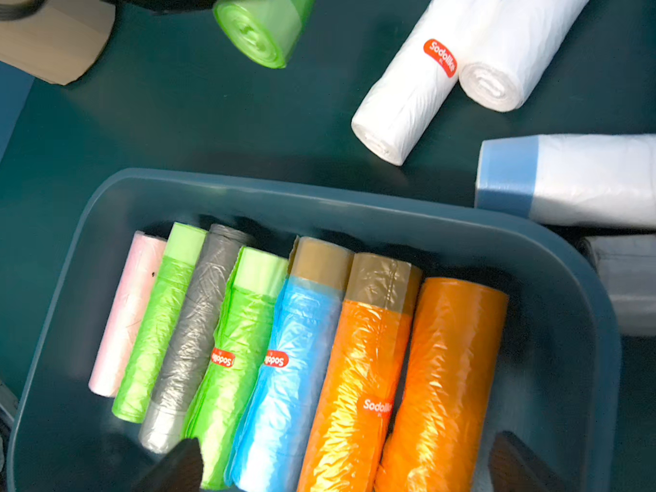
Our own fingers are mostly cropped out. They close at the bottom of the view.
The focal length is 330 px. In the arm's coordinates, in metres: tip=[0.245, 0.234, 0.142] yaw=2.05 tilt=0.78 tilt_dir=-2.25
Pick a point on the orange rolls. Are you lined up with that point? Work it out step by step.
Orange rolls: pixel (441, 392)
Where the gripper would land if lowered straight down: (403, 417)
Error right in the image ≈ 0.020 m
Error up in the image ≈ 0.013 m
Image right, in the arm's axes = (cos(yaw), sin(yaw)) = (cos(2.05), sin(2.05)) = (-0.461, 0.887)
Image up, in the arm's axes = (-sin(yaw), cos(yaw)) = (-0.887, -0.461)
Move = error right × image right + error up × image up = 0.020 × (-0.461, 0.887) + 0.013 × (-0.887, -0.461) = (-0.021, 0.012) m
Goal = tip + move = (0.245, 0.234) + (-0.021, 0.012) = (0.224, 0.246) m
Length of the move = √((-0.021)² + 0.012²) = 0.024 m
Lined up (within 0.02 m)? 0.024 ≥ 0.02, so no
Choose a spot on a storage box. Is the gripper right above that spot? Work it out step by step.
Storage box: pixel (595, 313)
Where the gripper would land if lowered straight down: (403, 417)
Error right in the image ≈ 0.082 m
Error up in the image ≈ 0.045 m
Image right, in the arm's axes = (cos(yaw), sin(yaw)) = (cos(2.05), sin(2.05)) = (-0.461, 0.887)
Image up, in the arm's axes = (-sin(yaw), cos(yaw)) = (-0.887, -0.461)
Move = error right × image right + error up × image up = 0.082 × (-0.461, 0.887) + 0.045 × (-0.887, -0.461) = (-0.078, 0.052) m
Goal = tip + move = (0.245, 0.234) + (-0.078, 0.052) = (0.167, 0.286) m
Length of the move = √((-0.078)² + 0.052²) = 0.094 m
Lined up (within 0.02 m)? 0.094 ≥ 0.02, so no
